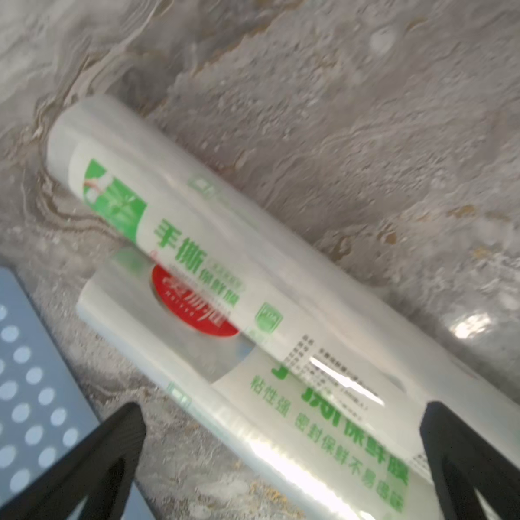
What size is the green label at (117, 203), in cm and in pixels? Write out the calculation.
Actual size ≈ 3.4 cm
Edges: (84, 176), (138, 221)
Size in pixels = √((138 − 84)² + (221 − 176)²) = 70 px
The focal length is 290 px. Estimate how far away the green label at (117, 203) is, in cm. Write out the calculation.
Depth = focal length × actual size / size in pixels = 290 × 3.4 / 70 = 14.1 cm
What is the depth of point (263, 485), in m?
0.185
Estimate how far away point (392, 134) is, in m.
0.141
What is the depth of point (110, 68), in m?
0.166
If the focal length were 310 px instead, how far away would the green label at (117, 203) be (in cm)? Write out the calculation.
Depth = focal length × actual size / size in pixels = 310 × 3.4 / 70 = 15.1 cm
